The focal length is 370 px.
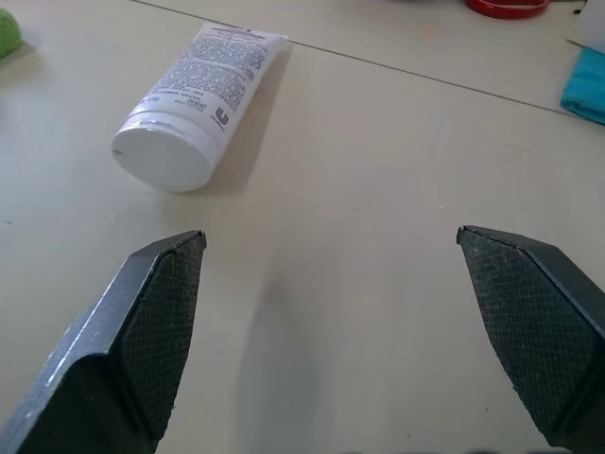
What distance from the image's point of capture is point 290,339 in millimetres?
129

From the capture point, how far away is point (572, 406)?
0.199ft

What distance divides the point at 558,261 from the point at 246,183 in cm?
13.2

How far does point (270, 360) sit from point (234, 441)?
1.02 inches

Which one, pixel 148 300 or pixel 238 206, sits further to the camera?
pixel 238 206

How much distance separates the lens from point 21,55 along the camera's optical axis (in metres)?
0.232

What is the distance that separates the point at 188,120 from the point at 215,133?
0.040 ft

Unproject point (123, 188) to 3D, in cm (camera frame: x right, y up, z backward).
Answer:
(-8.0, 1.7, -17.1)

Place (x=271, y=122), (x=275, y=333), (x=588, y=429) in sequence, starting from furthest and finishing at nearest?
(x=271, y=122), (x=275, y=333), (x=588, y=429)

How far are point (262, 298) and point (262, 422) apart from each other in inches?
1.63

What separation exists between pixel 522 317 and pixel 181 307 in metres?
0.070

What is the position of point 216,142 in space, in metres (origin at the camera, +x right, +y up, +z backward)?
(-0.035, 0.036, -0.159)

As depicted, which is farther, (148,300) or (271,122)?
(271,122)

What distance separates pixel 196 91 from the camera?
16.5cm

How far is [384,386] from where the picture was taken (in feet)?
0.398

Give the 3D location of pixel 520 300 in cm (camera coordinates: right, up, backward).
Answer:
(4.5, -1.5, -7.4)

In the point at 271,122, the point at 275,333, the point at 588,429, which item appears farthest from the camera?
the point at 271,122

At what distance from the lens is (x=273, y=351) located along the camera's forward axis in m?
0.127

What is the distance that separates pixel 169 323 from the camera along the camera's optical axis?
74 millimetres

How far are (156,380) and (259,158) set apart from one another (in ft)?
0.443

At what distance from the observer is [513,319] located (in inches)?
2.99

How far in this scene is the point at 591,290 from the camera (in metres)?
0.064

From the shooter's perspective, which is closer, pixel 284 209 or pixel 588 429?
pixel 588 429
